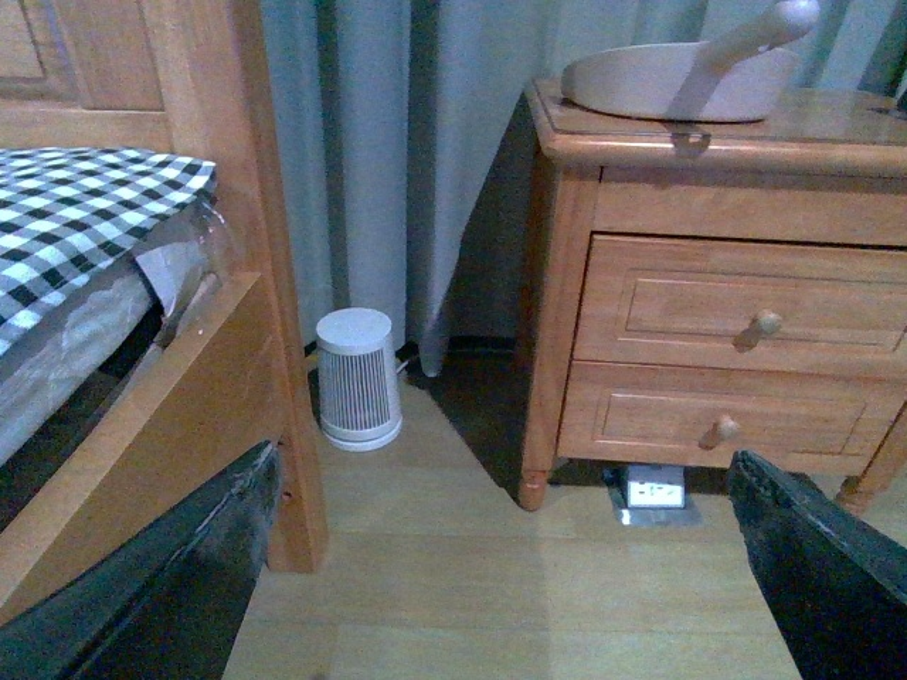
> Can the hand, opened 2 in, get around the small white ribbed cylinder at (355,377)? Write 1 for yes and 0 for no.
0
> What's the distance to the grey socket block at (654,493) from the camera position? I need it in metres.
Roughly 0.759 m
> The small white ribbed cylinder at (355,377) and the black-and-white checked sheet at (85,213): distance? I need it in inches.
Roughly 21.4 in
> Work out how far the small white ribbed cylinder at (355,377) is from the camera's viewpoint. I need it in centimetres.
Roughly 83.4 cm
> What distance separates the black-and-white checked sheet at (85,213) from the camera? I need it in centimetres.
Roughly 30.7 cm
